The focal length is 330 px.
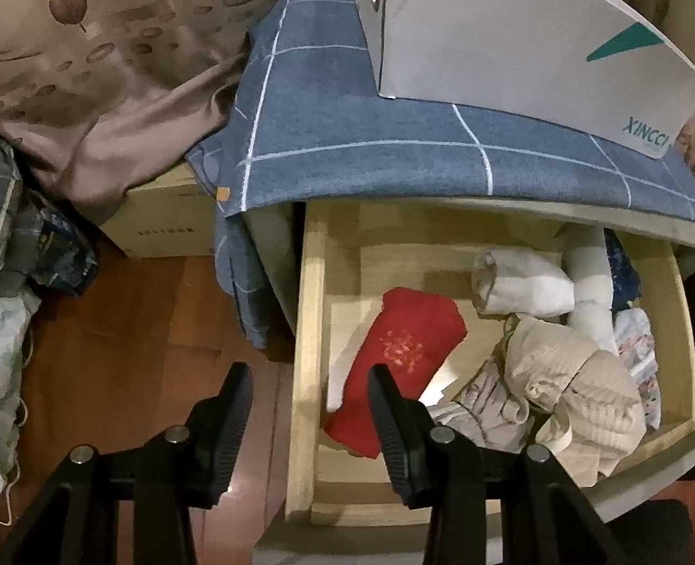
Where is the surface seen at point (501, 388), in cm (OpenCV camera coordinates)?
(12.1, 8.1, 23.0)

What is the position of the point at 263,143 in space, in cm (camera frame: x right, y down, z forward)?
(-4.7, -8.0, 17.6)

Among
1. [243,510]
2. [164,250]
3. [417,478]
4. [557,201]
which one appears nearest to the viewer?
[417,478]

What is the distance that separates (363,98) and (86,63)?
1.663 ft

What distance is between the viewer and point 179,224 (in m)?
0.54

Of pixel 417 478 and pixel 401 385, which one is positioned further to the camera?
pixel 401 385

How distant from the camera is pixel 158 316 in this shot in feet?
2.00

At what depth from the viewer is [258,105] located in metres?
0.19

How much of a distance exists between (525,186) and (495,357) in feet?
0.53

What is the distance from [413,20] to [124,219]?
1.894 feet

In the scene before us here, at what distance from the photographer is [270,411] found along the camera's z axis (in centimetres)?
55.7

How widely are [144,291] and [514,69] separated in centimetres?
74.3

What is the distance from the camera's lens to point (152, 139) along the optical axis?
1.447 feet

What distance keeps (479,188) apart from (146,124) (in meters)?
0.54

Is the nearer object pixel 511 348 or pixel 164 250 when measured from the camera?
pixel 511 348

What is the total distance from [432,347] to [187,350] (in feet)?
1.73

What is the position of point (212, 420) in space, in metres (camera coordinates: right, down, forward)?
(-0.036, 0.038, 0.080)

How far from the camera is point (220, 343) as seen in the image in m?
0.60

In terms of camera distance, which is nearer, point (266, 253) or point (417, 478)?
point (417, 478)

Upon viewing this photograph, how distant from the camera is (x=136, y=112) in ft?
1.43

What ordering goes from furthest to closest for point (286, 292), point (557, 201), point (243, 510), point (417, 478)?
point (243, 510)
point (286, 292)
point (557, 201)
point (417, 478)

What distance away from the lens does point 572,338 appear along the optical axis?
0.694 ft

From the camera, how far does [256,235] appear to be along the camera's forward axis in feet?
0.67
